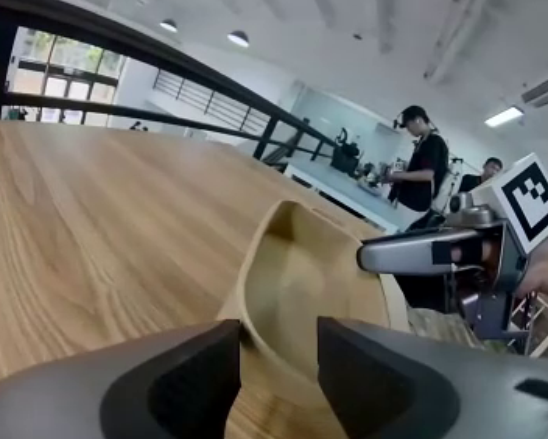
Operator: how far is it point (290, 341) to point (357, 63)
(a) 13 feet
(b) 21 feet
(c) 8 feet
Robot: (b)
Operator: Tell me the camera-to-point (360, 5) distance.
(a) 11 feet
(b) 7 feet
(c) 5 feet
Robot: (a)
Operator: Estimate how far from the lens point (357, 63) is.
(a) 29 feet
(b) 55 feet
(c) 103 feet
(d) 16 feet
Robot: (d)
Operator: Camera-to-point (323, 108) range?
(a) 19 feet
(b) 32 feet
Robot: (a)
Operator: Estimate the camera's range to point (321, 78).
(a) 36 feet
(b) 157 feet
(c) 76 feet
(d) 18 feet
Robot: (d)
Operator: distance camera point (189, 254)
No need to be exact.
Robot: 1 foot
